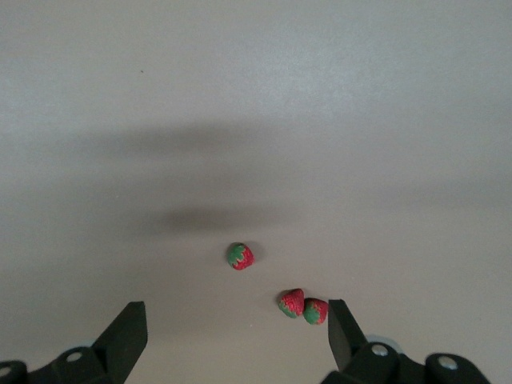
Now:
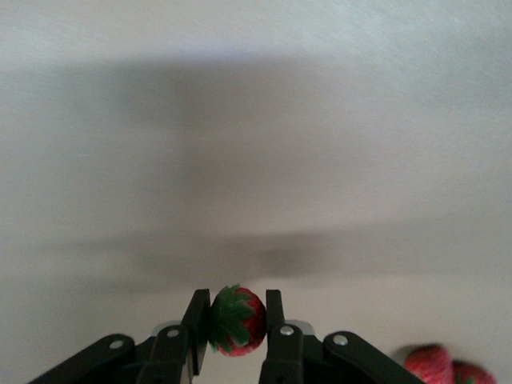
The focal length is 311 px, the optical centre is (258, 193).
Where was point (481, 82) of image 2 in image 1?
[285, 159]
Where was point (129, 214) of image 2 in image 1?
[138, 222]
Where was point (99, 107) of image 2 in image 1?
[127, 173]
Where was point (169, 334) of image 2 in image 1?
on the gripper
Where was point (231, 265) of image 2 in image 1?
[188, 246]
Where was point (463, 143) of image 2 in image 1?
[284, 183]
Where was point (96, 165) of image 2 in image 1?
[123, 198]
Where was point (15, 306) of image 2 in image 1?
[72, 277]
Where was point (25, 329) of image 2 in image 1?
[76, 292]
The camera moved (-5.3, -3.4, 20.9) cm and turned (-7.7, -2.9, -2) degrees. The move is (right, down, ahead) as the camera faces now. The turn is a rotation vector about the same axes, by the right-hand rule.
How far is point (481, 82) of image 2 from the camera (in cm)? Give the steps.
Same point in image 1: (285, 159)
Lens distortion: small
With the camera's turn undone = (285, 159) rotated by (7.7, 2.9, 2) degrees = (304, 117)
Parallax in x = 304 - 481 = -177 px
Pixels from centre = 304 - 258 = 46 px
Depth = (focal length × move right - pixels from centre × move ahead) / parallax = (311 × (-5.3) - 46 × 20.9) / (-177) = (-1648.3 - 961.4) / (-177) = -2609.7 / (-177) = 14.7 cm
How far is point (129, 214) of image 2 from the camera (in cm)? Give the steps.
Same point in image 1: (138, 222)
Lens distortion: small
With the camera's turn undone = (138, 222) rotated by (7.7, 2.9, 2) degrees = (156, 176)
Parallax in y = 176 - 214 = -38 px
Pixels from centre = 176 - 193 = -17 px
Depth = (focal length × move down - pixels from centre × move ahead) / parallax = (311 × (-3.4) - (-17) × 20.9) / (-38) = (-1057.4 - (-355.3)) / (-38) = -702.1 / (-38) = 18.5 cm
